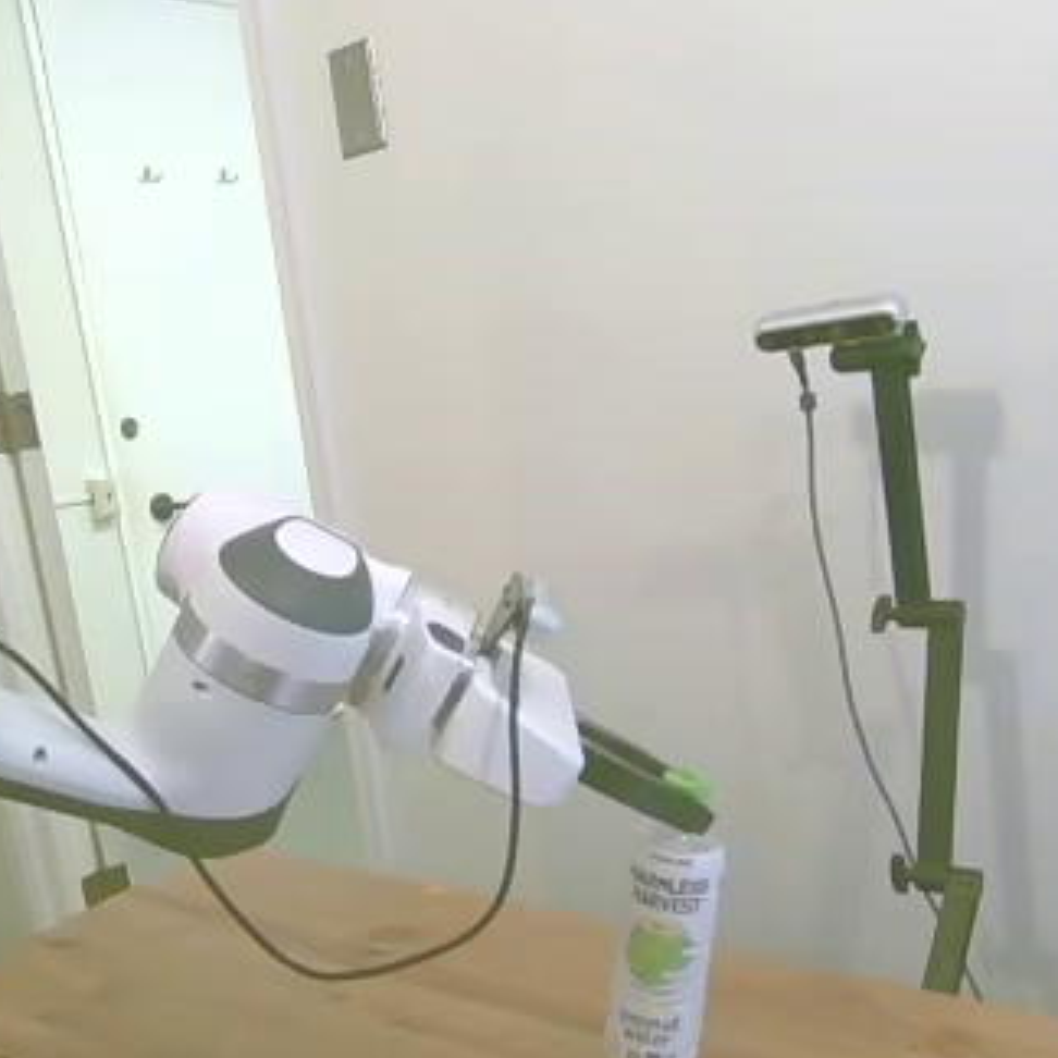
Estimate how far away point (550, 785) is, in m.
0.68
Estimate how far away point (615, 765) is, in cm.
74.5
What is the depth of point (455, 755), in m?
0.68
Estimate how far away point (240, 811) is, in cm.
66.9
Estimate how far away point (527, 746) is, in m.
0.67
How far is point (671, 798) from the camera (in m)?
0.76
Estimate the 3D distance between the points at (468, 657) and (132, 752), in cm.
18.9
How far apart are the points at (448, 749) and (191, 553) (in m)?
0.17
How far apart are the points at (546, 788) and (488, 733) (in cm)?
4.3
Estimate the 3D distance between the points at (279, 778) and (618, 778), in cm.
20.3
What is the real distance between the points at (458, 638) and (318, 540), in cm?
9.6
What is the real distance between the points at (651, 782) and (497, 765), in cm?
12.0
